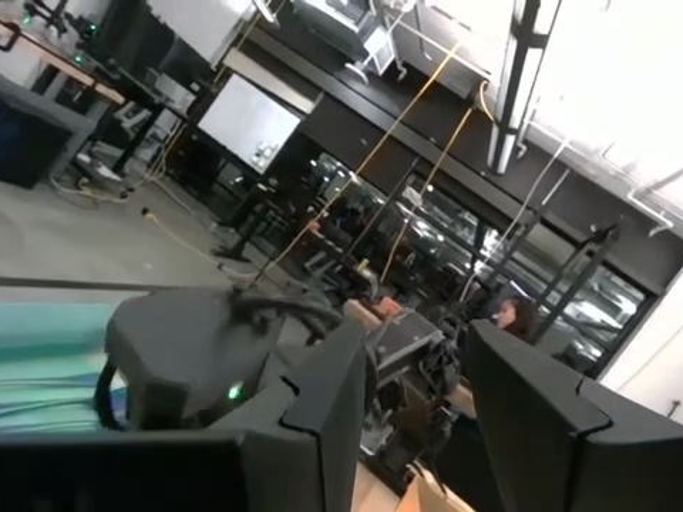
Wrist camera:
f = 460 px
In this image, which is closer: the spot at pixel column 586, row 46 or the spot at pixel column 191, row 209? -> spot at pixel column 586, row 46
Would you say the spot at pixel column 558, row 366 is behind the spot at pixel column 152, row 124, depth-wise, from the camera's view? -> No.
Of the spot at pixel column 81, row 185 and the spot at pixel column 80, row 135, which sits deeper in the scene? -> spot at pixel column 81, row 185
